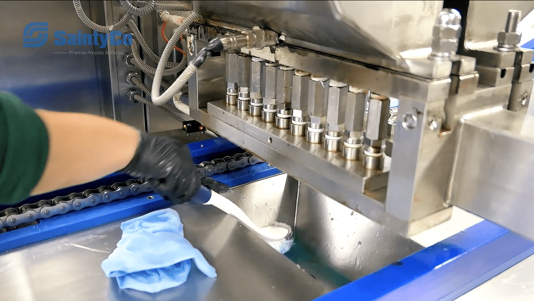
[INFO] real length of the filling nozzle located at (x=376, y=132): 10.8 centimeters
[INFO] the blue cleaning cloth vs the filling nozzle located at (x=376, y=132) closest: the filling nozzle
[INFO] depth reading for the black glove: 105.8 centimeters
